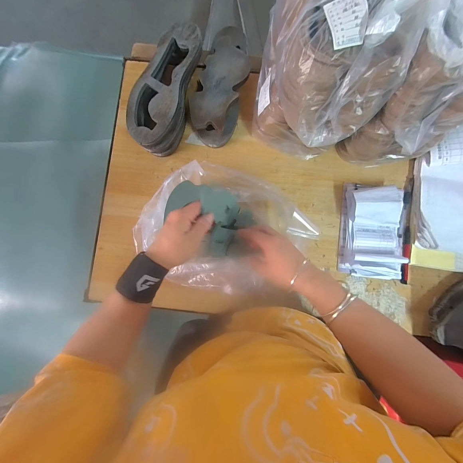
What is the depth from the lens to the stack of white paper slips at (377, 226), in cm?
50.7
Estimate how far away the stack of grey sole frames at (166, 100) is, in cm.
51.4
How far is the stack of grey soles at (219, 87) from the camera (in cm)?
53.0
